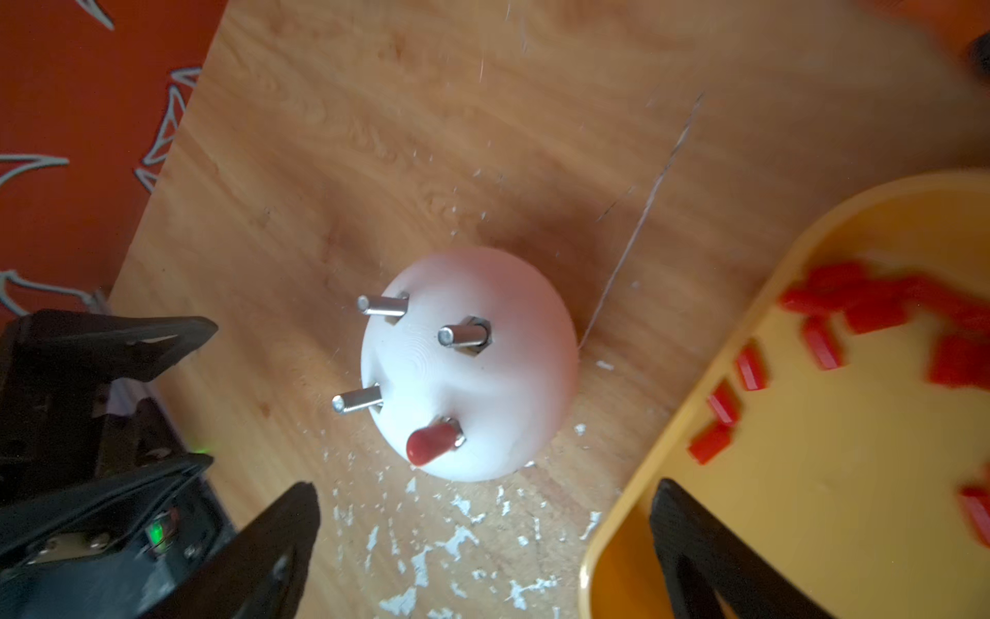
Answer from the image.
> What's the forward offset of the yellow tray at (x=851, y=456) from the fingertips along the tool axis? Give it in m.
0.066
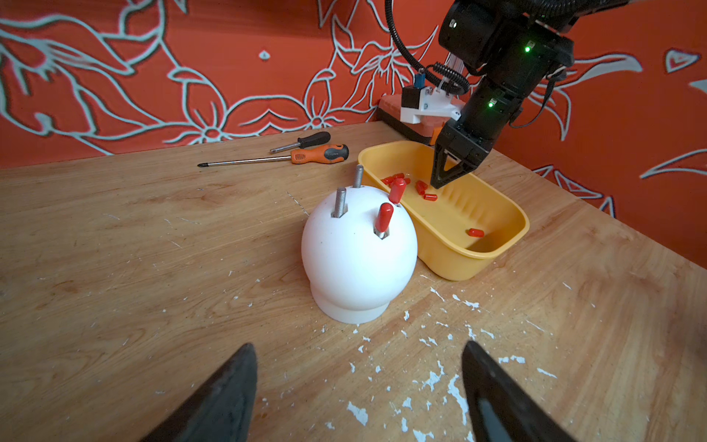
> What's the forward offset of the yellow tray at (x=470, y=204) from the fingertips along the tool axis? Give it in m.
0.315
